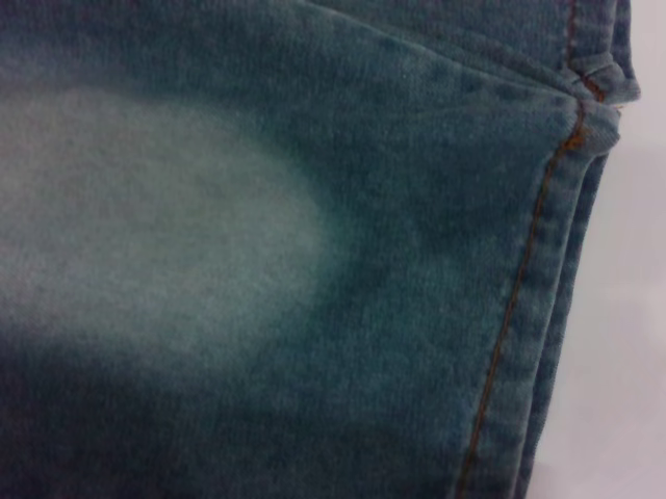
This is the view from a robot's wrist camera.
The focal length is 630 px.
- Give me the depth of the leg hem @ (541, 270).
- It's roughly 217mm from the lens.
- How far does the camera sit from pixel (184, 344)?
- Roughly 197mm from the viewpoint.
- How far does pixel (623, 374) lie from the point of view of this shot?
- It's roughly 219mm from the lens.
- Need depth of pixel (646, 283) from the camera.
- 228mm.
